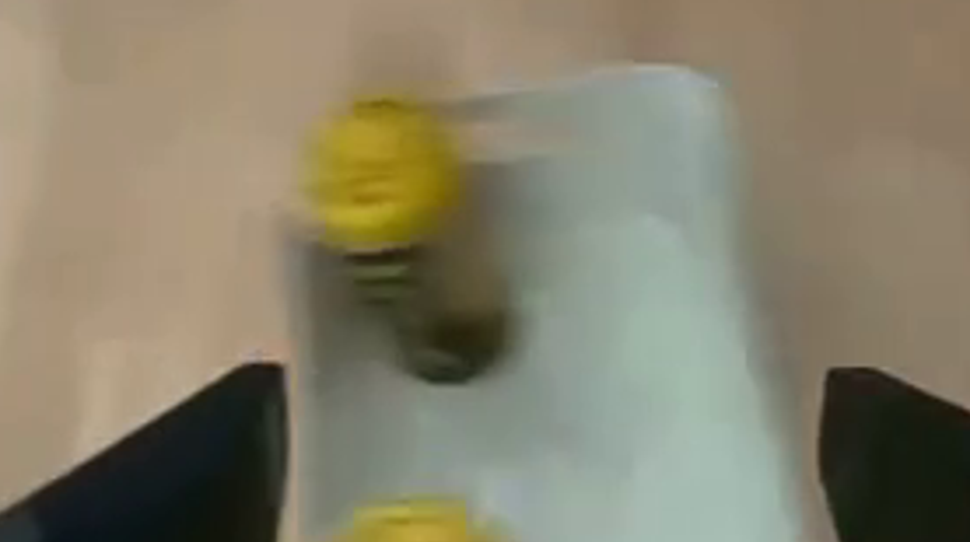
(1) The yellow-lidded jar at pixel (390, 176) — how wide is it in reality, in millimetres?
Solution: 42
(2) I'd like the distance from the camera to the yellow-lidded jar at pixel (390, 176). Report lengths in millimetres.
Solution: 317
